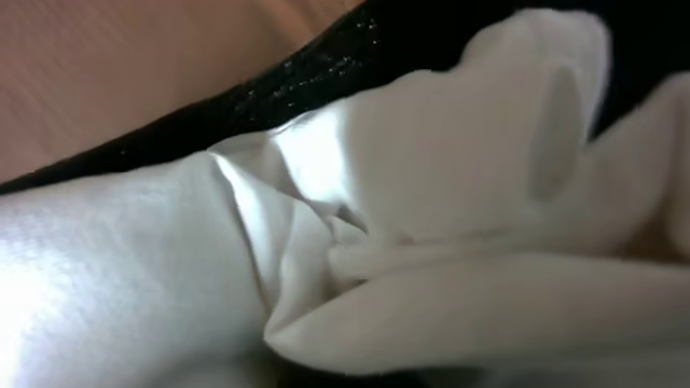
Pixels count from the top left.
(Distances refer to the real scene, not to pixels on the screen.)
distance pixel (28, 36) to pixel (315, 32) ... 9.2 centimetres
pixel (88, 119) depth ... 11.4 centimetres
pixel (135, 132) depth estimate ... 11.1 centimetres
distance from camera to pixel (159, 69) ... 11.6 centimetres
